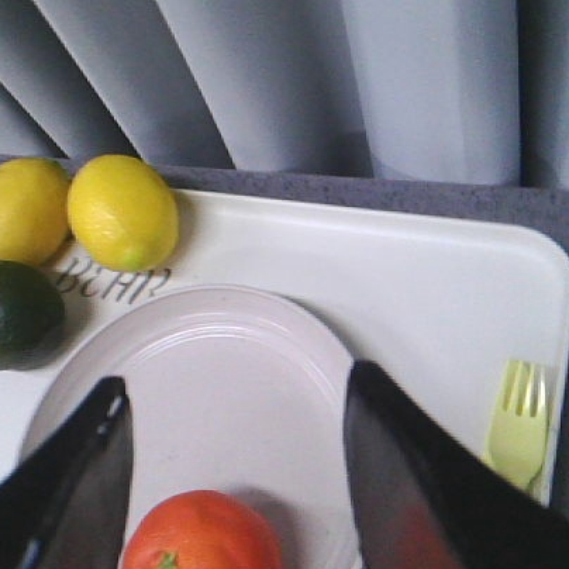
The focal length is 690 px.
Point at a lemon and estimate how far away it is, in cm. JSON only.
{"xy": [121, 206], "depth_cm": 40.2}
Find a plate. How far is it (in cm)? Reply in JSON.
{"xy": [234, 375], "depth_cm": 38.6}
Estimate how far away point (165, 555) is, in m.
0.29
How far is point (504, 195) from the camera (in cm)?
39.4
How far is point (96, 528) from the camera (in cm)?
8.6
